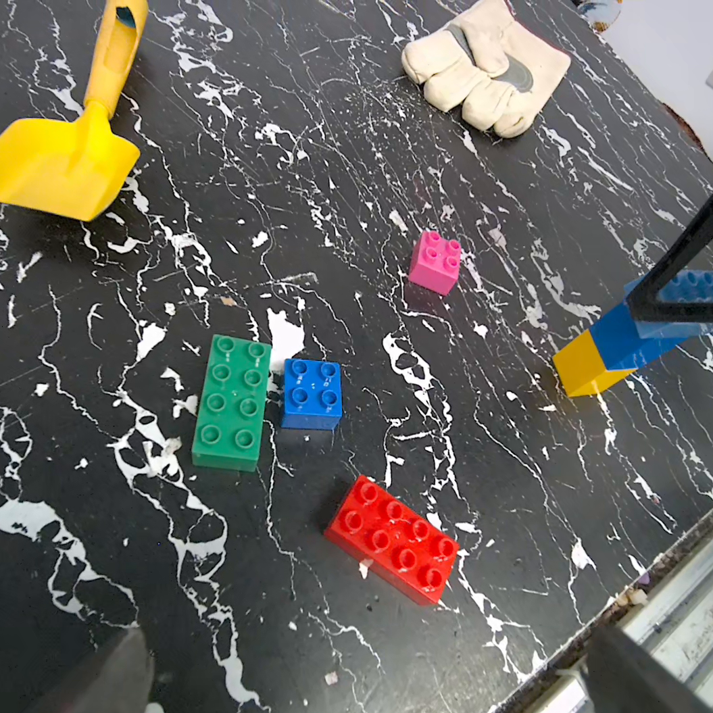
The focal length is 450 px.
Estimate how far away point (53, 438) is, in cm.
21.4
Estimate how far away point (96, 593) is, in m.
0.195
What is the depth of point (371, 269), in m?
0.322
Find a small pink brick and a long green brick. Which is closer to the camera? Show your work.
Small pink brick: at (436, 255), depth ~ 31.7 cm
Long green brick: at (234, 395), depth ~ 23.1 cm
Comparison: 23.1 < 31.7
Answer: long green brick
